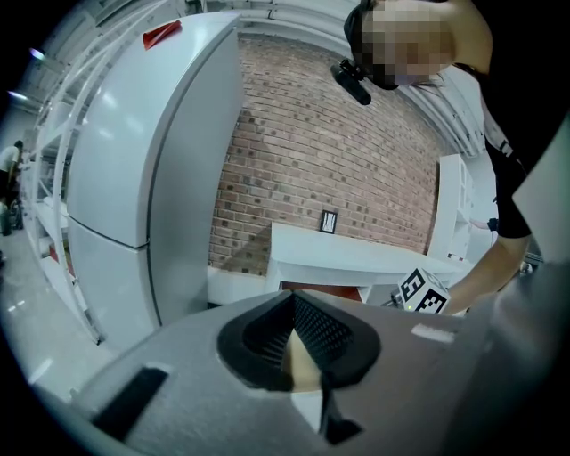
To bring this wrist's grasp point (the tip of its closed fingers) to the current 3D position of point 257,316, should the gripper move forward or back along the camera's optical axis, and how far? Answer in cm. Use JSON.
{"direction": "back", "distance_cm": 4.8}

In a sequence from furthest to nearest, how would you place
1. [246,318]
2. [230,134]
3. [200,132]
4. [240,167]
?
[240,167]
[230,134]
[200,132]
[246,318]

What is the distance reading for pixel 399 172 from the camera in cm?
96.7

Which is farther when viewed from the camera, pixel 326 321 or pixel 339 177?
pixel 339 177

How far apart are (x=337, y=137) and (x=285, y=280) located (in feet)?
3.287

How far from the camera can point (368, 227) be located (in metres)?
0.978

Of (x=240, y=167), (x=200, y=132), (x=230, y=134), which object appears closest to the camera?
(x=200, y=132)

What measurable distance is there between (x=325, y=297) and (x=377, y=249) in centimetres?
74.7

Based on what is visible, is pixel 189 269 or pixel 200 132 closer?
pixel 200 132

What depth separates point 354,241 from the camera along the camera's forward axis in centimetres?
80.4

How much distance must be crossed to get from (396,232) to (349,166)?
0.751m

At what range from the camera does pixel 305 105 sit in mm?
774

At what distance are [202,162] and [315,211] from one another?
2.309 ft

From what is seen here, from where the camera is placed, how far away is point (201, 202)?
1.816 ft

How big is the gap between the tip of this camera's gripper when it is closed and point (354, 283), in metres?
0.348

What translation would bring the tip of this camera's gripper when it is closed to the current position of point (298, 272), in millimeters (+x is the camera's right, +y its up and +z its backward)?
(18, -72, -227)

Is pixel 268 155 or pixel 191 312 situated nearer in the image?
pixel 191 312

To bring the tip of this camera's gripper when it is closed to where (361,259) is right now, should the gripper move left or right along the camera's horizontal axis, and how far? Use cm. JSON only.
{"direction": "right", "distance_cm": 22.9}

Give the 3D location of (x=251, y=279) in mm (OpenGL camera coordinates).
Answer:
(-258, -379, -880)

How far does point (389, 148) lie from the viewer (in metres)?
0.921

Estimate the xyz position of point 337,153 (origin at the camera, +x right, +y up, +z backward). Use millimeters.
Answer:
(343, 507, -860)

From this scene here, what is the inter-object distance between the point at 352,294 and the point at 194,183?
2.406ft

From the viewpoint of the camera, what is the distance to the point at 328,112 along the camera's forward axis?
805 mm

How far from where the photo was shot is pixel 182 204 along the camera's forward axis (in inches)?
15.73

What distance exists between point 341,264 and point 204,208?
64.0cm

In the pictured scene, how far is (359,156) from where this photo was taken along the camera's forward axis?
88.7 centimetres

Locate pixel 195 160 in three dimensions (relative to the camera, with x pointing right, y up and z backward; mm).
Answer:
(-345, 238, -412)
